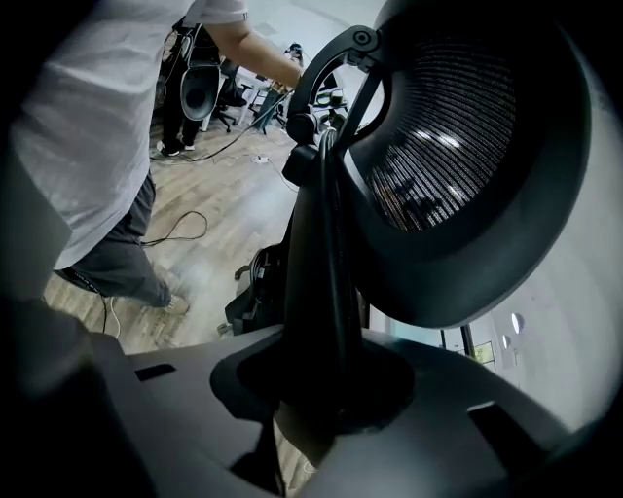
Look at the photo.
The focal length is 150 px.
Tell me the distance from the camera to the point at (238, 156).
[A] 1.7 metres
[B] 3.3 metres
[A] 1.7 metres
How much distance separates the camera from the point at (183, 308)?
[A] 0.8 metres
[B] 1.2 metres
[A] 0.8 metres
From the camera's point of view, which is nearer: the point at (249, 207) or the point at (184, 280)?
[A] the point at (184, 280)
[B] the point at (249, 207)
[A] the point at (184, 280)
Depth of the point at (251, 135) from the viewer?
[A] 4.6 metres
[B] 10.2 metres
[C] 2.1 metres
[C] 2.1 metres
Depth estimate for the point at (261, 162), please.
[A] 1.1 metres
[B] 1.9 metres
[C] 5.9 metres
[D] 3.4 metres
[B] 1.9 metres
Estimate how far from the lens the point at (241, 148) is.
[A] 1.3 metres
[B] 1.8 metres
[B] 1.8 metres
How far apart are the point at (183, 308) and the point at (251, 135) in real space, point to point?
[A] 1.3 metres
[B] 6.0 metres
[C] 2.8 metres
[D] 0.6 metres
[C] 2.8 metres
